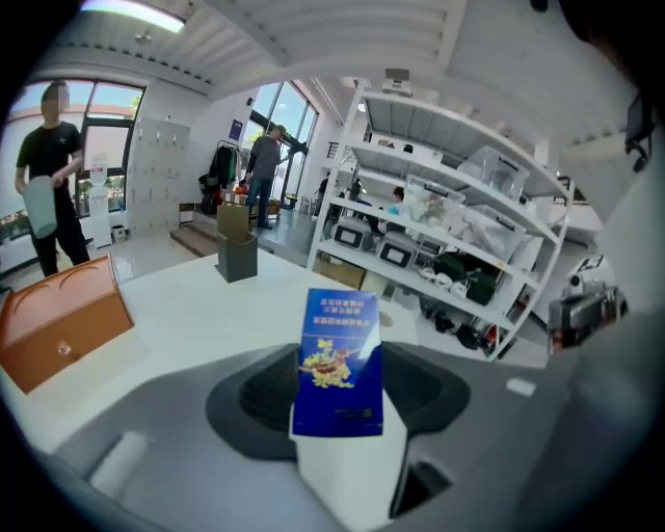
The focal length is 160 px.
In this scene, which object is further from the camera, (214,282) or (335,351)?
(214,282)

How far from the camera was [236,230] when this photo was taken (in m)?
0.340

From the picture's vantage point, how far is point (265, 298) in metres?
0.313

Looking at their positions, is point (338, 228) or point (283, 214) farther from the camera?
point (283, 214)

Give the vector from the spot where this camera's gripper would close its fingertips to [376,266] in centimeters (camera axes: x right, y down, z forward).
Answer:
(28.5, -4.7, 102.2)

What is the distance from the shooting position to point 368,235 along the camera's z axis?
1311 mm

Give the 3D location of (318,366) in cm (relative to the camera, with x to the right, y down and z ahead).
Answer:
(-1.2, 6.4, 9.0)

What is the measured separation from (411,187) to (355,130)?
18.265ft

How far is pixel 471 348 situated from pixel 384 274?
122.7 centimetres

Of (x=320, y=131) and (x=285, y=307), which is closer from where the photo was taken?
(x=285, y=307)

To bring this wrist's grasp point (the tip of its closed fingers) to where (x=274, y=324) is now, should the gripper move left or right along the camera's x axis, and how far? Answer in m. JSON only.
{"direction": "left", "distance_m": 0.119}

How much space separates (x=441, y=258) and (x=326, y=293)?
1.438 metres

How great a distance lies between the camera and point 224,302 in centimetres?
26.2

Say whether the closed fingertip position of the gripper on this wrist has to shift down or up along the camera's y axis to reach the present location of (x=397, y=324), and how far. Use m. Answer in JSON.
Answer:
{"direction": "down", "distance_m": 0.092}

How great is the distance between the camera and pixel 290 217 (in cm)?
408.6

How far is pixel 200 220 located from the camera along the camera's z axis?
2.386 metres

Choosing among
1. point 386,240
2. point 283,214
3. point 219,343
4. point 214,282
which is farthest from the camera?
point 283,214

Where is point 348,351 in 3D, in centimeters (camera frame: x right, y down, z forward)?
(0.8, 5.5, 9.3)

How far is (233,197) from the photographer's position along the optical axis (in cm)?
247.7

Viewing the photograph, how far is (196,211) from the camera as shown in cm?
243.1

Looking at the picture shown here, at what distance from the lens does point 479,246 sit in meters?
0.901

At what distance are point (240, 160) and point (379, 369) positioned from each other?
4.070 metres

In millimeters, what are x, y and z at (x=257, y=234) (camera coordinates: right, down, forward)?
(-1172, -462, 2143)

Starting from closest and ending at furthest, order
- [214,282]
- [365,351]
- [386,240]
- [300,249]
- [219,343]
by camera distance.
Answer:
[365,351]
[219,343]
[214,282]
[386,240]
[300,249]

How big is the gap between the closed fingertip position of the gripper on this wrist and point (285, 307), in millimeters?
234

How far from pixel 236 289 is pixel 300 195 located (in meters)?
6.529

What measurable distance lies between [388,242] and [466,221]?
0.668m
